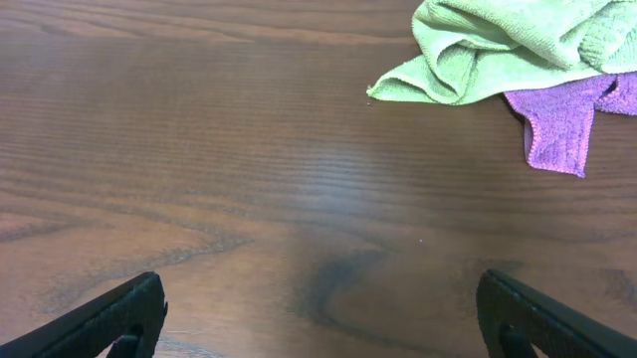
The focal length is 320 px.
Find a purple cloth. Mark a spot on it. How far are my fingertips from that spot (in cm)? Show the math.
Where the fingertips would meet: pixel (314, 296), depth ≈ 9.5 cm
Purple cloth: pixel (558, 107), depth ≈ 21.2 cm
Forward = object depth − fingertip depth = 21.2 − 9.5 = 11.7 cm
Right of the fingertips ≈ 16.2 cm
Down from the fingertips ≈ -8.1 cm
Distance = √(forward² + right² + down²) = √(11.7² + 16.2² + (-8.1)²) = 21.6 cm
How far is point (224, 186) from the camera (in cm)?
21.3
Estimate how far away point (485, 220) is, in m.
0.198
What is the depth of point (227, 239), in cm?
19.6
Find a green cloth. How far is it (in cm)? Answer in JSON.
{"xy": [503, 45], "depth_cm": 22.5}
